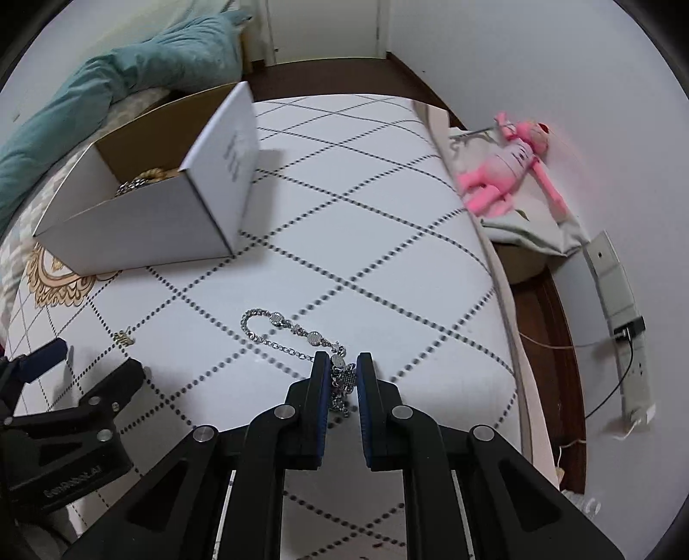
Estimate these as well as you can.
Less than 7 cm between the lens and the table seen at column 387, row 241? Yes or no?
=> No.
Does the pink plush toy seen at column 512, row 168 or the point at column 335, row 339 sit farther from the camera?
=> pink plush toy seen at column 512, row 168
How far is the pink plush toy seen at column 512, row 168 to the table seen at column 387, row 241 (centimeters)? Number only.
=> 55.7
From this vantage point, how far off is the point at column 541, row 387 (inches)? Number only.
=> 20.0
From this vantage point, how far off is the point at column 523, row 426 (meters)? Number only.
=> 0.114
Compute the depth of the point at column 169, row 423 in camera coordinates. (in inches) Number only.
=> 4.5
